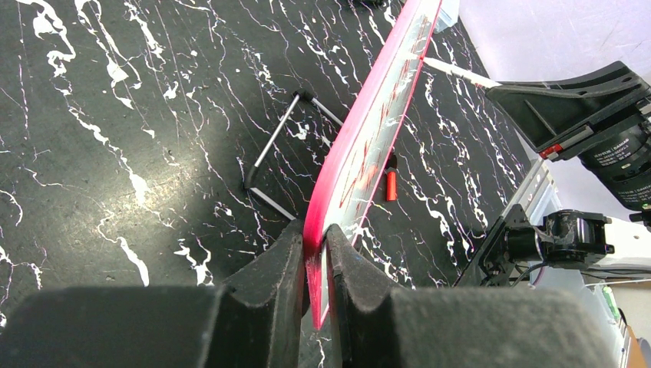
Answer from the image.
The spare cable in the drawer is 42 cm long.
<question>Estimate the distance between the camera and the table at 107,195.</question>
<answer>27.8 centimetres</answer>
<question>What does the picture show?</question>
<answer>A black gripper holds a pink-edged white panel with red marks over a black marbled surface, while another robot arm holds a slim white stick-like object against it.</answer>
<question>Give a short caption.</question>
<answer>Two robot grippers with a pink-edged panel</answer>
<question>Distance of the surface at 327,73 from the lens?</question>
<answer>45.1 centimetres</answer>
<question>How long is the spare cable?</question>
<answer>42 cm</answer>
